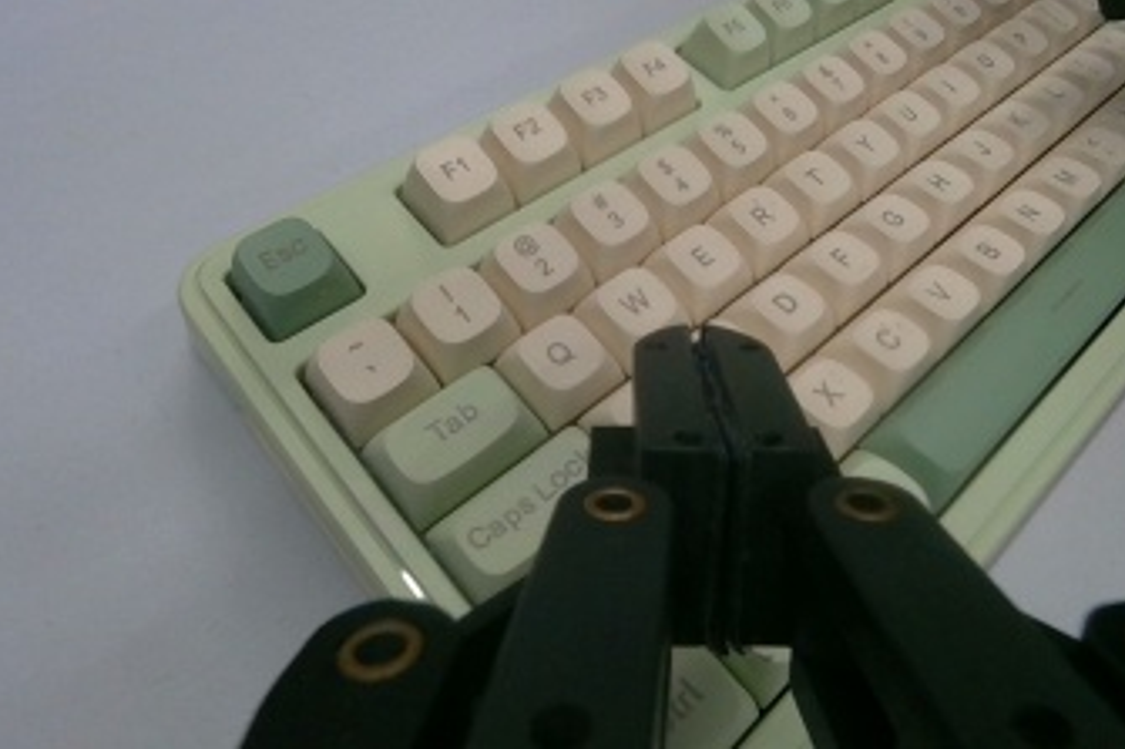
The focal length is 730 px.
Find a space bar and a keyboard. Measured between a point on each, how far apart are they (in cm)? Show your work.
Space bar: at (952, 421), depth ≈ 13.6 cm
Keyboard: at (918, 172), depth ≈ 17.2 cm
Difference across the image ≈ 5.6 cm
Depth difference = 17.2 − 13.6 = 3.6 cm
Straight-line distance = √(difference across the image² + depth difference²) = √(5.6² + 3.6²) = 6.7 cm
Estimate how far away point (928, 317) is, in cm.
14.8
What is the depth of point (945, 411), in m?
0.137
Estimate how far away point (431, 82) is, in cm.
22.5
